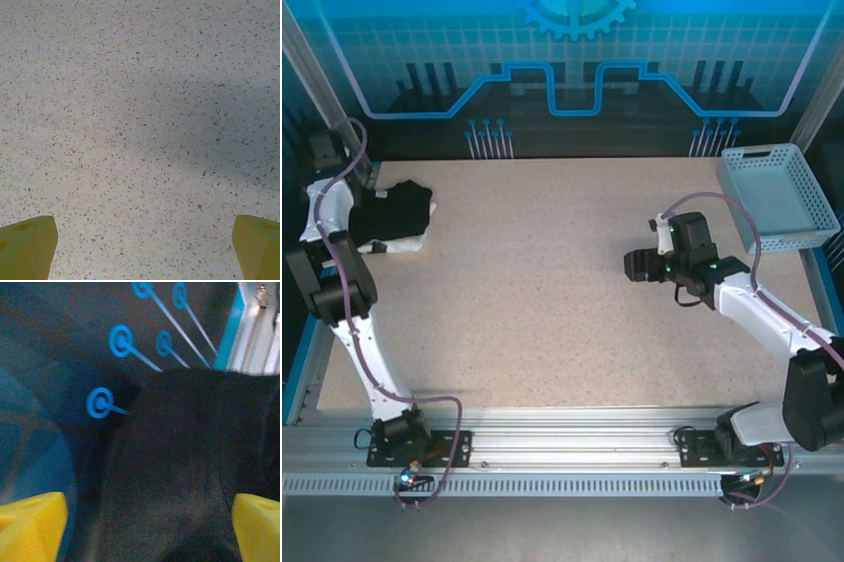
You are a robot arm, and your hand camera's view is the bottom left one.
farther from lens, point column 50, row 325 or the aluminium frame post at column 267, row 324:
The aluminium frame post at column 267, row 324.
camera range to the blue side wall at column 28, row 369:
3.5 inches.
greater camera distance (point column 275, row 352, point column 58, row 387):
Point column 275, row 352.
